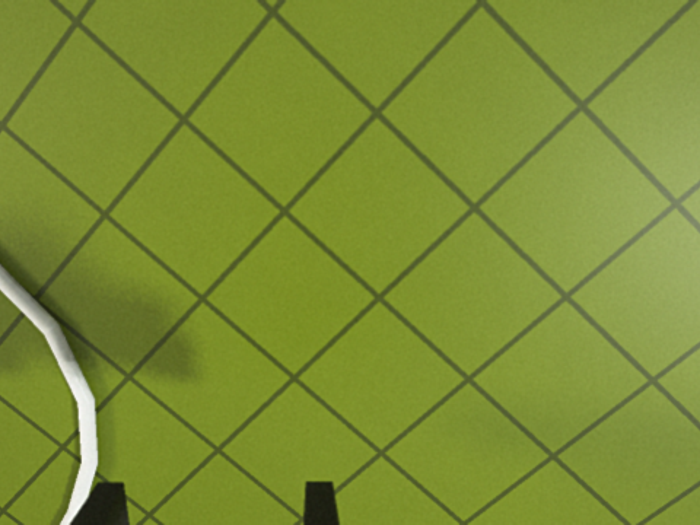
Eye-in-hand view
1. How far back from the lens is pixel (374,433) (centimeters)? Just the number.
16.1
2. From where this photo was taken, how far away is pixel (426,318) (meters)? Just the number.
0.151
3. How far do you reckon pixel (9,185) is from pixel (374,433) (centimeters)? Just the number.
10.4
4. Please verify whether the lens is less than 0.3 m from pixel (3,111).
Yes.
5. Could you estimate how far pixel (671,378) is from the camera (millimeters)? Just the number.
153
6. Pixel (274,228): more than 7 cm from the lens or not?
Yes.
